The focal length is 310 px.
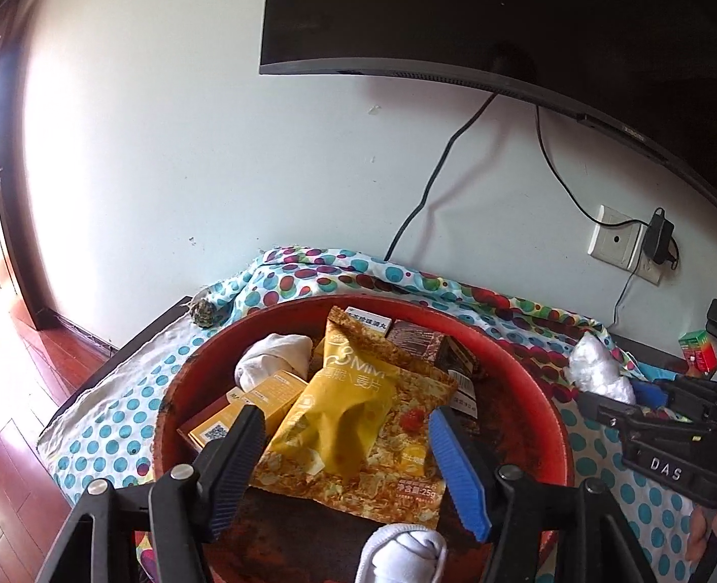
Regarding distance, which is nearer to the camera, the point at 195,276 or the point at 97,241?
the point at 195,276

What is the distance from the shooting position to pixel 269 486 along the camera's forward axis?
150mm

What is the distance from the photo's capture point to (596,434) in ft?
0.777

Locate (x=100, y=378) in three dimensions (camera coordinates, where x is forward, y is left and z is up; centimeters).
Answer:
(40.2, 46.7, -14.3)

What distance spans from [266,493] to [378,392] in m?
0.110

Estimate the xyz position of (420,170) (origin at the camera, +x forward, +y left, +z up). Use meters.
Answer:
(0.434, -0.093, 0.181)

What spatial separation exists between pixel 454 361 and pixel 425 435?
0.118 metres

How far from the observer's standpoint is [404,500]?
15.9 cm

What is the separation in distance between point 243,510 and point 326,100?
51.6 cm

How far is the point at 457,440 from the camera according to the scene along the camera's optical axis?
0.290 feet

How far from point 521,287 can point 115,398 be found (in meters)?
0.699

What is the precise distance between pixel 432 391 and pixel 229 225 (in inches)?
20.21

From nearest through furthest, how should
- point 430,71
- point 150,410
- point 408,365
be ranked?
point 408,365 < point 430,71 < point 150,410

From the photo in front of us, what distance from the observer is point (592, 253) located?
392 mm

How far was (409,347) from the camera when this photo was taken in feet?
0.885

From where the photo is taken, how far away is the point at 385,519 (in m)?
0.152

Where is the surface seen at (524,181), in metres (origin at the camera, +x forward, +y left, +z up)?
(0.393, -0.245, 0.168)

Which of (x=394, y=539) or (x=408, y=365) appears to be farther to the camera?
(x=408, y=365)

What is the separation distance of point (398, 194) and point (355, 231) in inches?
3.67

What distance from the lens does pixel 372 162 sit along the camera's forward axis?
0.448 meters

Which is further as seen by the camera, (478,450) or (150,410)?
(150,410)

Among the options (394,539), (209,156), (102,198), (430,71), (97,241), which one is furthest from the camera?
(97,241)

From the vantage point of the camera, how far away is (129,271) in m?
0.715
